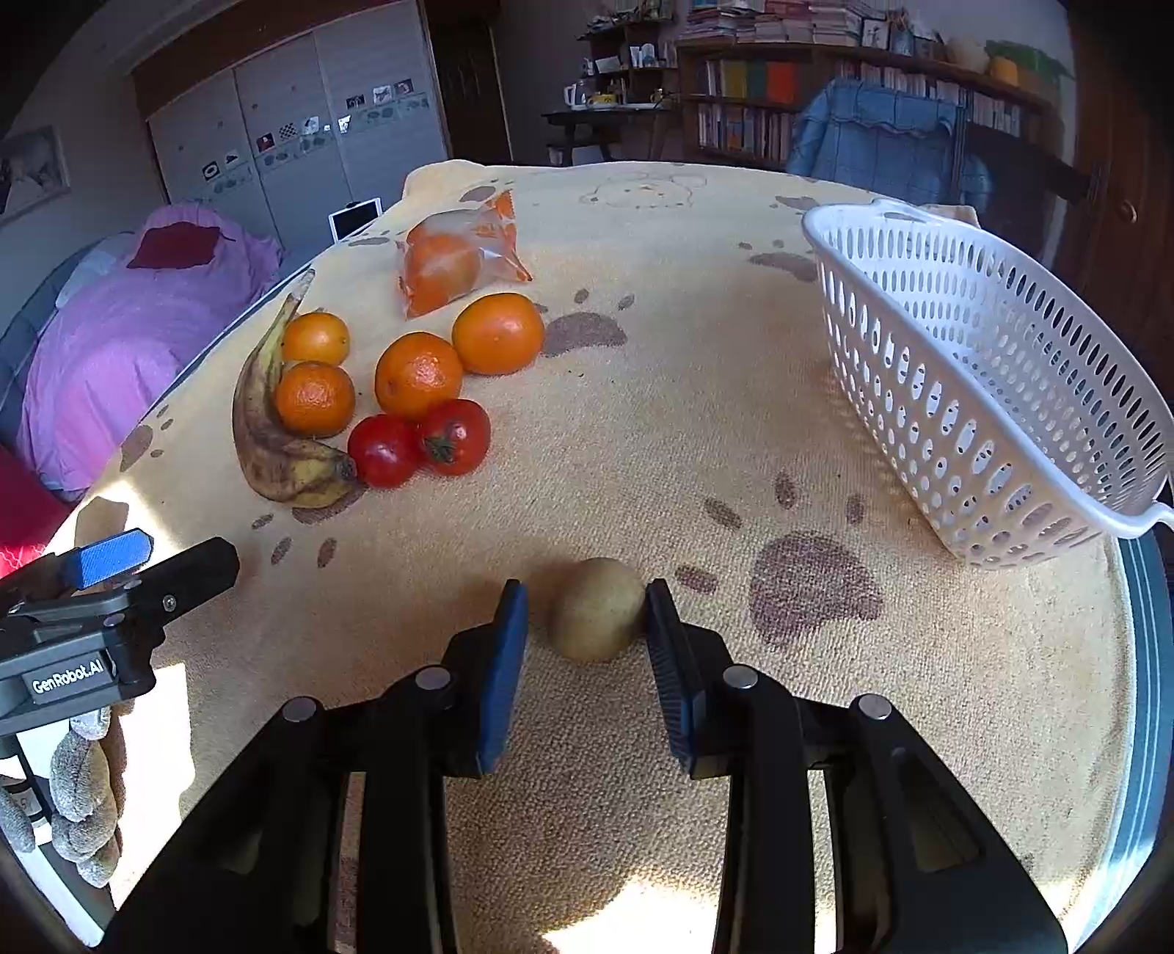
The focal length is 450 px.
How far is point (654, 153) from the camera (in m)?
1.679
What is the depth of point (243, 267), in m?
1.365
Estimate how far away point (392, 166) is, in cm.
271.1
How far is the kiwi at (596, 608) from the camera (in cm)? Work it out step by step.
Real size ≈ 2.8 cm
Endpoints: (587, 661), (605, 558)
Size in the image = √((605 - 587)² + (661 - 558)²) = 105 px
Depth = focal length × real size / size in the image = 450 × 2.8 / 105 = 12.0 cm
